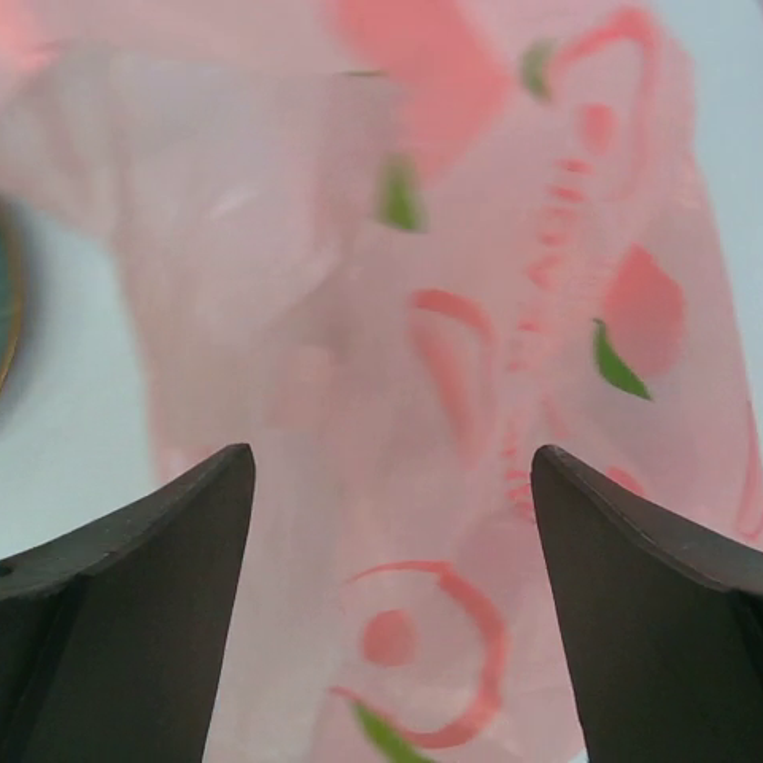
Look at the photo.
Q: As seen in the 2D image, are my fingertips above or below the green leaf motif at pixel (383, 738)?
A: above
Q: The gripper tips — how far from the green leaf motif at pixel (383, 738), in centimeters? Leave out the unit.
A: 27.5
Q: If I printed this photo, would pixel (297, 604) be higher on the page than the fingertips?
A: no
